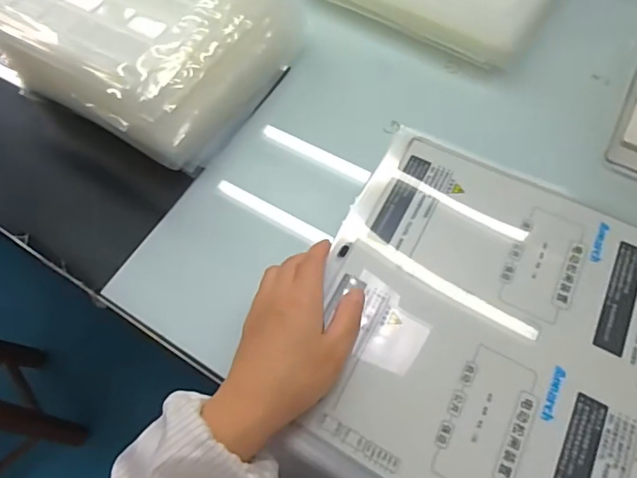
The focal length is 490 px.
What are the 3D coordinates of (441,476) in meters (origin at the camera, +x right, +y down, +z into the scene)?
(0.080, 0.156, 0.349)

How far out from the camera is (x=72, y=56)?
44.1 cm

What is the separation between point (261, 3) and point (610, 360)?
0.45 m

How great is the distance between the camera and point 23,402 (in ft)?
3.71

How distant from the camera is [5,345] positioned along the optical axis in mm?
1098

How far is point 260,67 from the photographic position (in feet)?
1.76

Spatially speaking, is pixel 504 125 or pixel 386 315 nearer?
pixel 386 315

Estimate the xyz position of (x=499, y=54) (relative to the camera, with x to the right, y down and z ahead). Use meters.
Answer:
(0.204, -0.210, 0.559)

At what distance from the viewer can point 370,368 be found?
376mm

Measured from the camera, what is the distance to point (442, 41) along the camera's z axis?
0.58 metres

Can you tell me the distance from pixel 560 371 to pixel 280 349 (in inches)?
7.97

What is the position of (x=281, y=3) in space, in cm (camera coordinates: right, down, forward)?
(-4.2, -26.4, 52.7)

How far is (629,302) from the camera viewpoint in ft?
1.32

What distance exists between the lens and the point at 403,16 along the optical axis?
584mm

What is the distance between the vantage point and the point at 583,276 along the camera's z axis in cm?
41.1

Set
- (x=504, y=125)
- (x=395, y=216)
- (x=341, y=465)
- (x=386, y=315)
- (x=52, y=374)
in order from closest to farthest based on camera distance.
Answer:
(x=341, y=465) < (x=386, y=315) < (x=395, y=216) < (x=504, y=125) < (x=52, y=374)

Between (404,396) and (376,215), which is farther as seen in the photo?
(376,215)

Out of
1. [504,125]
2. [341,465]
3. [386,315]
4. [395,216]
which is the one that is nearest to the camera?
[341,465]

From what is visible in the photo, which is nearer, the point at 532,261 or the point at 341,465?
the point at 341,465

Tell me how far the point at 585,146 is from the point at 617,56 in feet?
0.48

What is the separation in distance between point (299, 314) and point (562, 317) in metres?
0.20

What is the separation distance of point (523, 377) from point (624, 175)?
26.8 cm

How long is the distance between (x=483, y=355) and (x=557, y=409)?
0.06m
